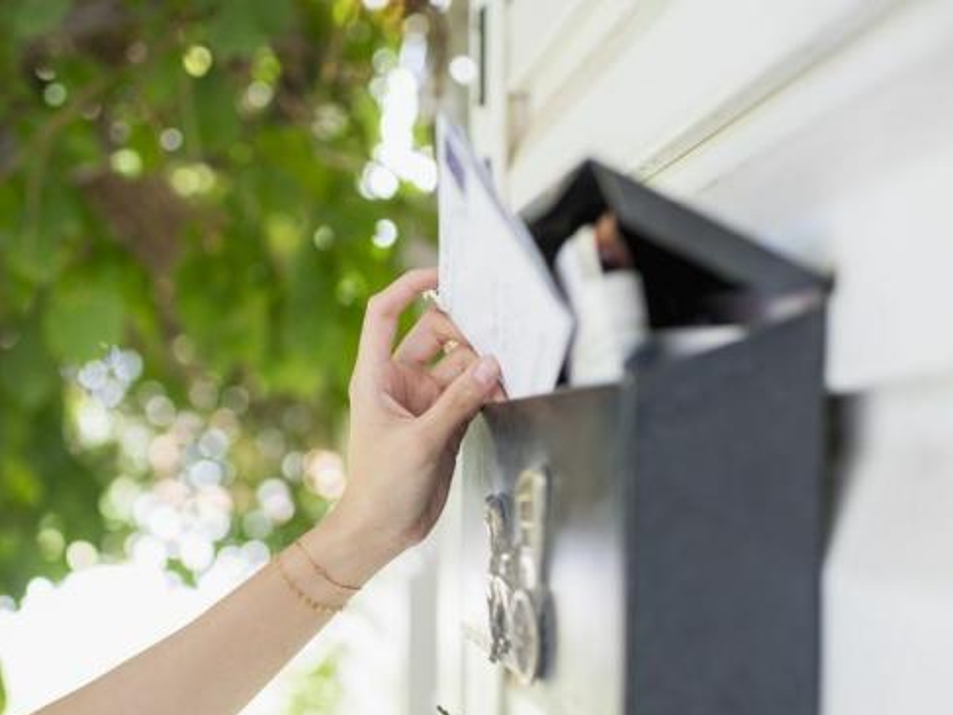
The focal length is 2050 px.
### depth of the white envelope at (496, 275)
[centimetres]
111.9 cm

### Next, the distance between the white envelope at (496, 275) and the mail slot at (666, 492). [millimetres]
197 mm

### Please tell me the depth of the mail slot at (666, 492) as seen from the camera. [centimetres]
97.6 cm

